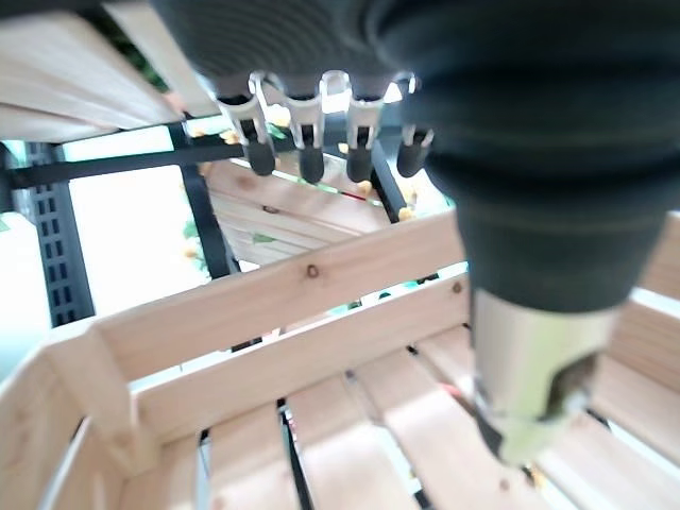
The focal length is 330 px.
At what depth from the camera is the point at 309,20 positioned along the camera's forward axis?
60 mm

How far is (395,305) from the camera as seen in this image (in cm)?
27.4

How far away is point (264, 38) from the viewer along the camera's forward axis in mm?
65

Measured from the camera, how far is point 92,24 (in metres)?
0.12

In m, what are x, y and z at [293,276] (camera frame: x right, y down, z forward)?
(-0.038, 0.002, 0.234)

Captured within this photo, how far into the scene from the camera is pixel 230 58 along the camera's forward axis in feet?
0.24

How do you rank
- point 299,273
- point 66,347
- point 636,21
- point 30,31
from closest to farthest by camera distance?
1. point 636,21
2. point 30,31
3. point 66,347
4. point 299,273

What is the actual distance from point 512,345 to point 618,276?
0.81 inches

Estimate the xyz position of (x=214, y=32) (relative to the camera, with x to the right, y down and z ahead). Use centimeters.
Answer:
(-2.6, -4.7, 6.5)

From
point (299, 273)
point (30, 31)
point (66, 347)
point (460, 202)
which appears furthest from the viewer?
point (299, 273)

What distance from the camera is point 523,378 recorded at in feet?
0.21

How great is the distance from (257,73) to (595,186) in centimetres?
7.8

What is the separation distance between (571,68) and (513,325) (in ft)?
0.13

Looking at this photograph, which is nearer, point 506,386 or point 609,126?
point 609,126

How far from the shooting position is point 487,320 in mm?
65

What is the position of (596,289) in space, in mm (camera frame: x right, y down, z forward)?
(39, 2, 53)

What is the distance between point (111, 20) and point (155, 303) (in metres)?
0.14

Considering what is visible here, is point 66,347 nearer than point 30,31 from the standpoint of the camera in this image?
No

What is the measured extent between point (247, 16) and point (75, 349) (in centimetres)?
18.7

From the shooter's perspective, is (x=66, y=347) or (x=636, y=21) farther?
(x=66, y=347)

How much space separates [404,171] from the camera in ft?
0.67

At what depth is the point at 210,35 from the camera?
66mm
